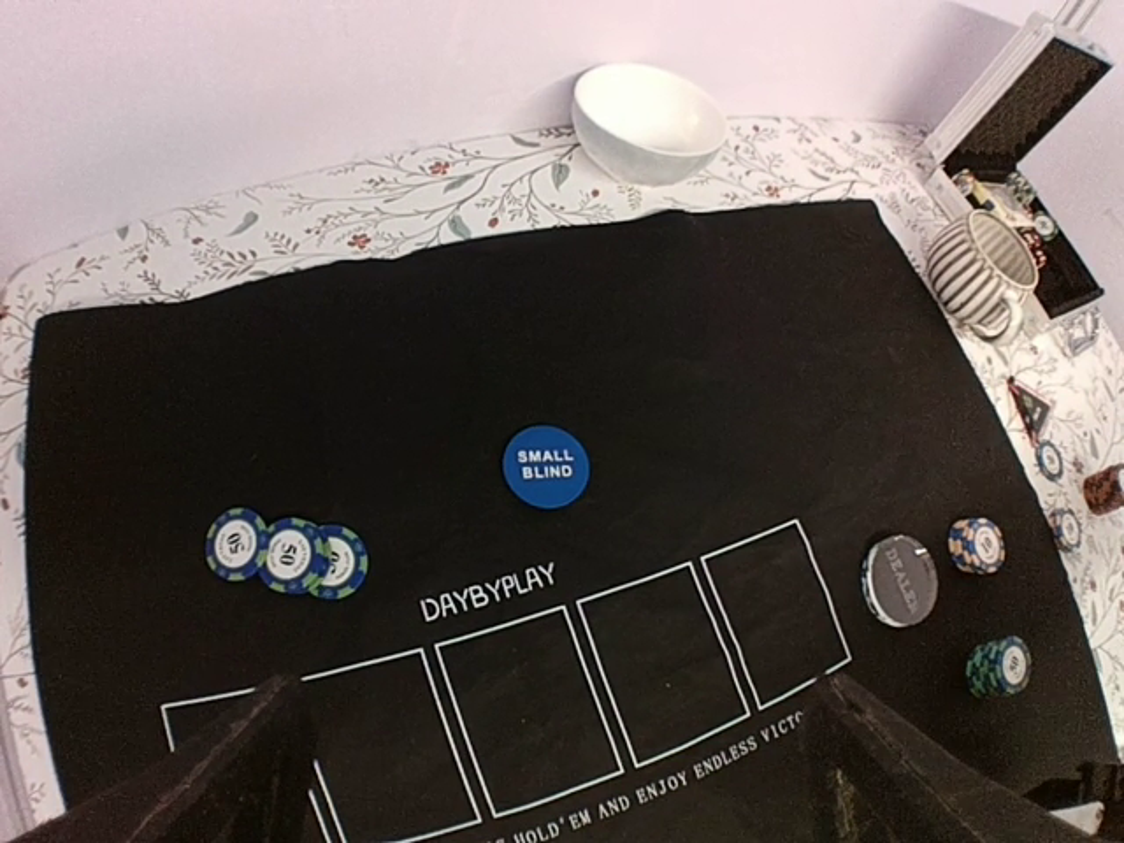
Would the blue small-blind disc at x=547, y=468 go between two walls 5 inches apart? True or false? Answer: True.
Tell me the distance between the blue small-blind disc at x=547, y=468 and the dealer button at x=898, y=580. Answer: ~9.4 inches.
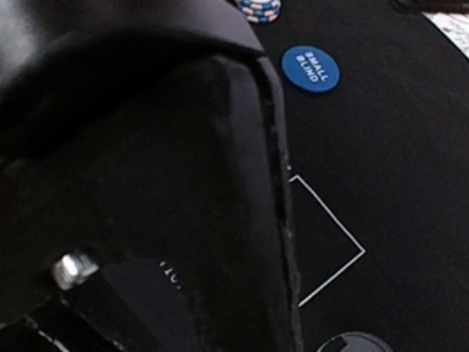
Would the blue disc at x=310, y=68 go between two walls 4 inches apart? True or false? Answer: True.
